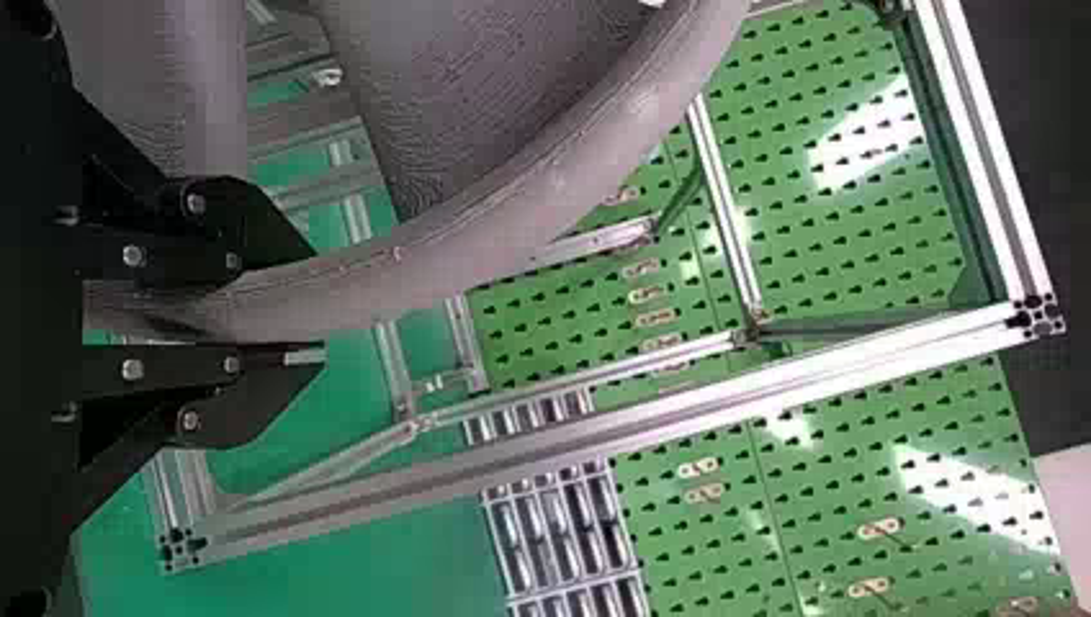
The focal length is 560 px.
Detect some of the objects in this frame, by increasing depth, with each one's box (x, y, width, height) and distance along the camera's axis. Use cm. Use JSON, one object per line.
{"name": "aluminum profile frame", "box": [144, 0, 919, 571], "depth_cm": 26.5}
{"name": "aluminum profile frame", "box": [247, 87, 116, 75], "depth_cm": 29.8}
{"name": "aluminum profile frame", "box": [687, 95, 77, 224], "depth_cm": 64.0}
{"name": "green perforated panel", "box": [615, 357, 455, 260], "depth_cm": 105.8}
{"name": "aluminum profile frame", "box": [445, 296, 44, 97], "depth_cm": 106.8}
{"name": "green perforated panel", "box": [708, 3, 272, 313], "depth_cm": 108.9}
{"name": "green perforated panel", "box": [468, 149, 283, 257], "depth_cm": 109.6}

